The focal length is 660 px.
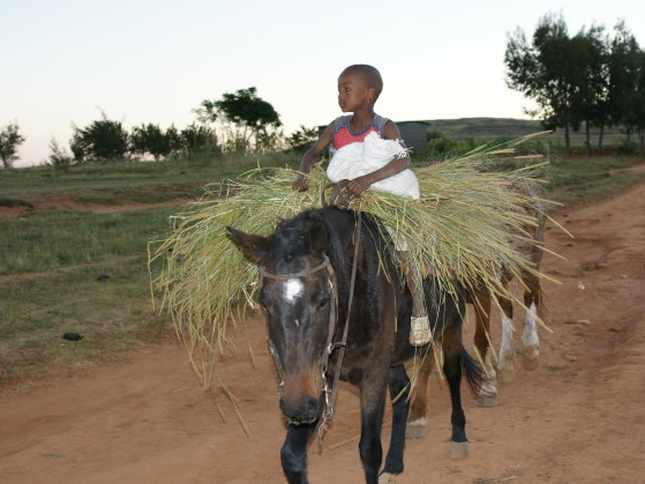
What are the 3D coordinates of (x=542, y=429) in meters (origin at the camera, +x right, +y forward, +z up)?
(1.74, 5.22, -1.48)

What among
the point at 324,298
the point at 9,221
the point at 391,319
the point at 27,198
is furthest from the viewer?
the point at 27,198

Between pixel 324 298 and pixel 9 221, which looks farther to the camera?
pixel 9 221

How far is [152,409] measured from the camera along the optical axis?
20.5ft

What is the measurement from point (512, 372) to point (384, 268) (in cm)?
374

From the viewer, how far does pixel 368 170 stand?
4.33 metres

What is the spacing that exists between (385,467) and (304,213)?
216 centimetres

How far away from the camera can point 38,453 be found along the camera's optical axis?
5267 mm

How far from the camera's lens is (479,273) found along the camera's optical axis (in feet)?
15.1

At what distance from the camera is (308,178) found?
450cm

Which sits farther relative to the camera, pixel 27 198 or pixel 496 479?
pixel 27 198

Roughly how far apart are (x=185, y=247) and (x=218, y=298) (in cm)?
45

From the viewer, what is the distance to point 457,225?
459 cm

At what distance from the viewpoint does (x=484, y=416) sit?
5942 millimetres

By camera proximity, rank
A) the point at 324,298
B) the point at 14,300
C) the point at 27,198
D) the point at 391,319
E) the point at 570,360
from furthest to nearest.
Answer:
1. the point at 27,198
2. the point at 14,300
3. the point at 570,360
4. the point at 391,319
5. the point at 324,298

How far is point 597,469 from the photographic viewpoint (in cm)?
442

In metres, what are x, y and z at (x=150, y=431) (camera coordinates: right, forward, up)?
(-1.52, 5.79, -1.67)

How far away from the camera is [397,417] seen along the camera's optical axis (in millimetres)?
5004

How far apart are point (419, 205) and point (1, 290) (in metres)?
7.57

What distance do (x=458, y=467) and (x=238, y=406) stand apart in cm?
240

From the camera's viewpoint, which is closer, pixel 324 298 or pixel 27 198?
pixel 324 298

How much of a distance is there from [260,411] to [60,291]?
16.5 ft

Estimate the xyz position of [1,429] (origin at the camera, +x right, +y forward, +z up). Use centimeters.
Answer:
(-287, 584, -167)
